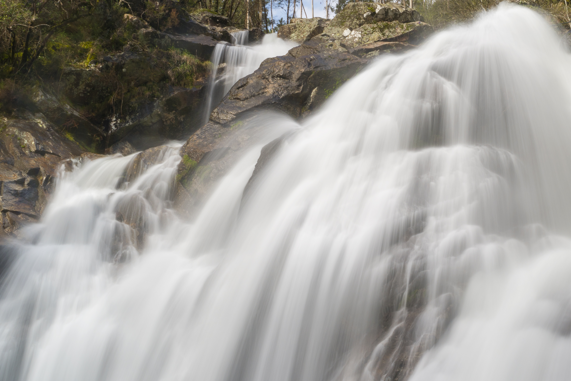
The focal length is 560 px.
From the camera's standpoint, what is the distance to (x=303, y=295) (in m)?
7.93

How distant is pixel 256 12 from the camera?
103 ft

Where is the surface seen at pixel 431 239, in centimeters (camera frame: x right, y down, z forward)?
(201, 66, 738)

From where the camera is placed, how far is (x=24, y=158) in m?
14.1

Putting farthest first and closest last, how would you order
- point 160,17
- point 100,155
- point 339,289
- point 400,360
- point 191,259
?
1. point 160,17
2. point 100,155
3. point 191,259
4. point 339,289
5. point 400,360

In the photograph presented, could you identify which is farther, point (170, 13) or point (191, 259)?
point (170, 13)

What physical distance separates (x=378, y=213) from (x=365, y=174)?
119 cm

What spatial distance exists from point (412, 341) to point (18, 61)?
13129mm

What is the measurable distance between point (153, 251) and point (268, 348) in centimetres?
431

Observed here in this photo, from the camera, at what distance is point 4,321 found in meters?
10.2

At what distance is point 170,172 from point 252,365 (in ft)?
20.1

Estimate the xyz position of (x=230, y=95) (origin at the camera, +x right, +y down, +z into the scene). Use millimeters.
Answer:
(-1126, -2242, 13937)

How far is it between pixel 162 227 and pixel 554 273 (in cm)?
789

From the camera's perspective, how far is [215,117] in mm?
13436

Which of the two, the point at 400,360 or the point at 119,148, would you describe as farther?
the point at 119,148

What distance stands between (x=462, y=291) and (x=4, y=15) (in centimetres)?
1329

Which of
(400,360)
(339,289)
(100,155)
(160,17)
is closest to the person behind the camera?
(400,360)

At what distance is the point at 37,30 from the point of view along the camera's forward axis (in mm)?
15964

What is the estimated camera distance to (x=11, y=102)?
15.3 m

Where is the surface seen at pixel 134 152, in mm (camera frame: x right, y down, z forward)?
(-3807, -1048, 16550)

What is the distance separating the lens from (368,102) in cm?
1126

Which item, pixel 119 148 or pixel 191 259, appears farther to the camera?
pixel 119 148

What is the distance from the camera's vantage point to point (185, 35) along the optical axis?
1936cm
